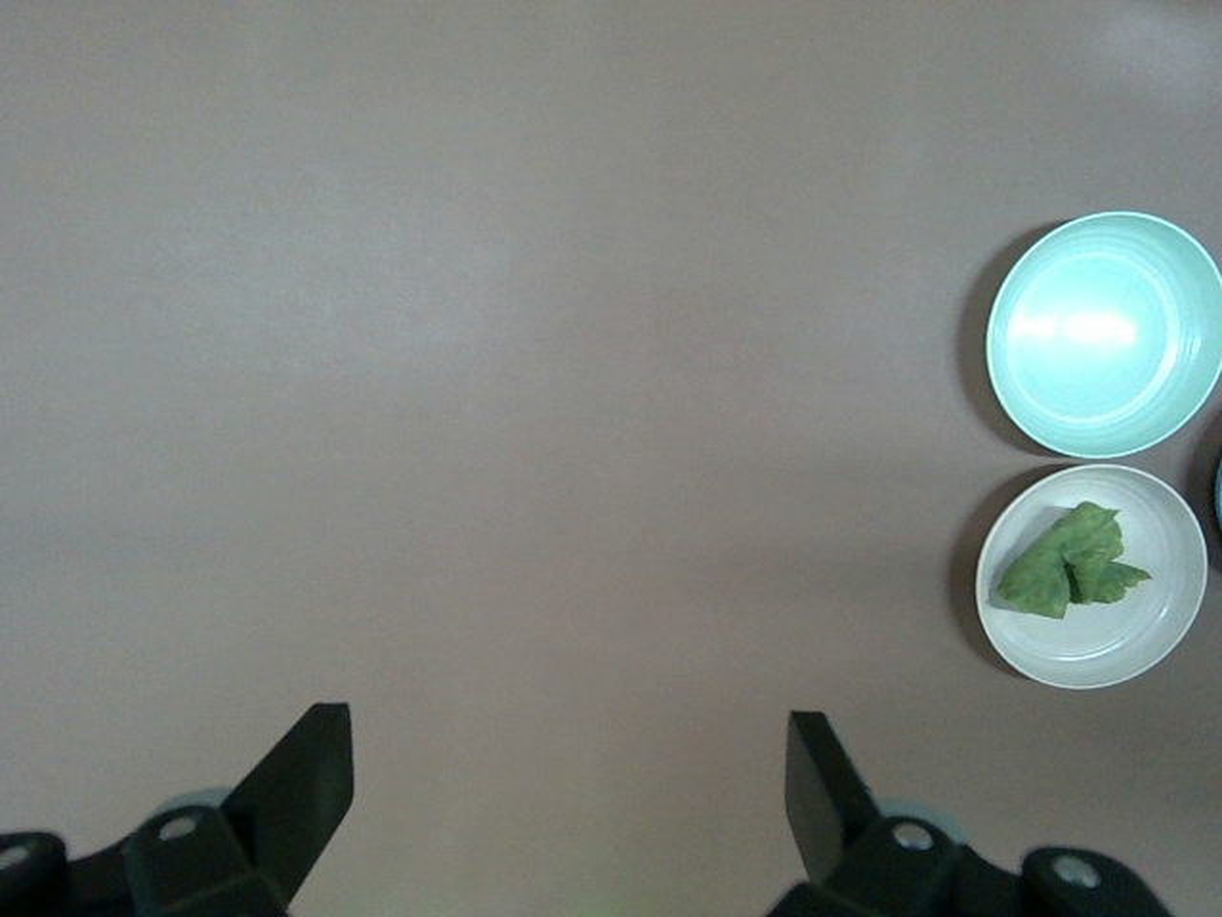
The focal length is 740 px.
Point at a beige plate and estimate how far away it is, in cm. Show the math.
Pixel: (1125, 642)
Opposite edges: (1091, 465), (1091, 688)
Size in the image = 688 − 465 = 223 px
Physical size ≈ 19.9 cm
Depth = focal length × physical size / size in the image = 740 × 19.9 / 223 = 66.0 cm
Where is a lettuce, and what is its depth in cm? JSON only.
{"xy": [1072, 562], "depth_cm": 62.4}
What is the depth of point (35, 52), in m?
0.588
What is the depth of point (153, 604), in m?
0.650
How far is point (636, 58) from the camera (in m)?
0.592
